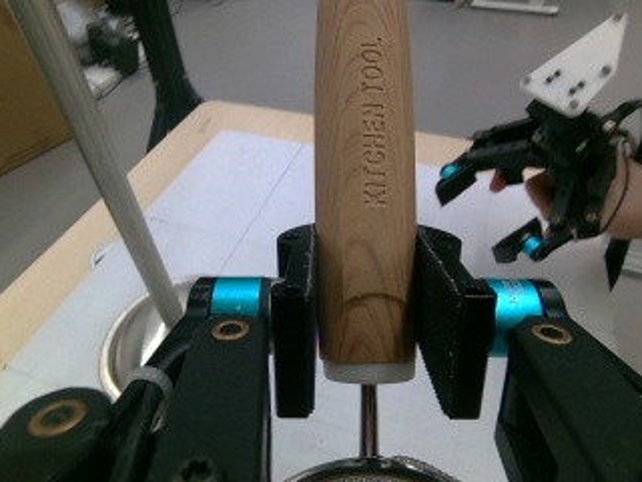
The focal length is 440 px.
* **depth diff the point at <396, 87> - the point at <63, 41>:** -12 cm
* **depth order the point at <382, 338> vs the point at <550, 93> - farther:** the point at <550, 93>
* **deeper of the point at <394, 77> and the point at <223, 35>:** the point at <223, 35>
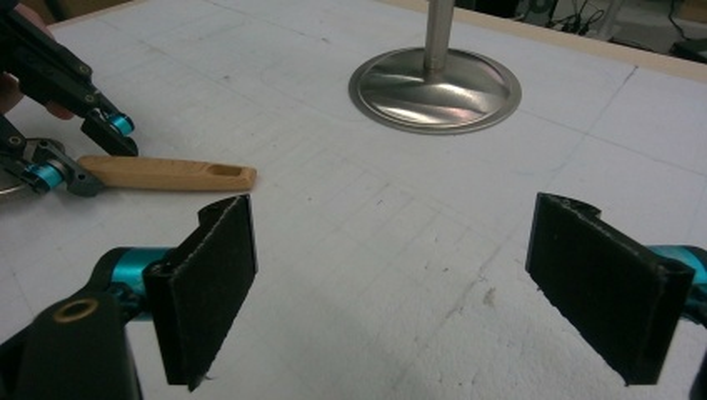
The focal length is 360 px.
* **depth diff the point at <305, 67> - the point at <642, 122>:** 9 cm
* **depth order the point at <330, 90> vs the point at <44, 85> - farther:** the point at <330, 90>
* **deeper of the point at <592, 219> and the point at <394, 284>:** the point at <394, 284>
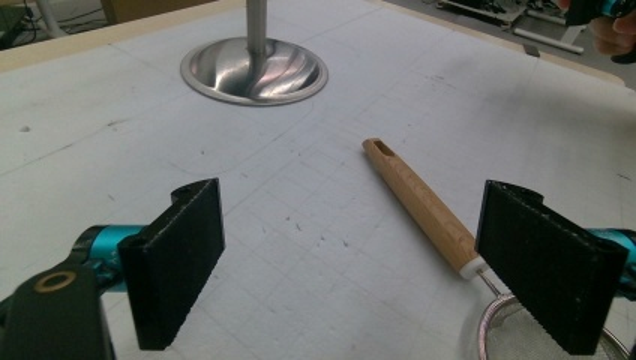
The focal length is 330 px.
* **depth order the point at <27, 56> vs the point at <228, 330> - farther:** the point at <27, 56>
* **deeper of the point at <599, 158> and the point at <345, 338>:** the point at <599, 158>
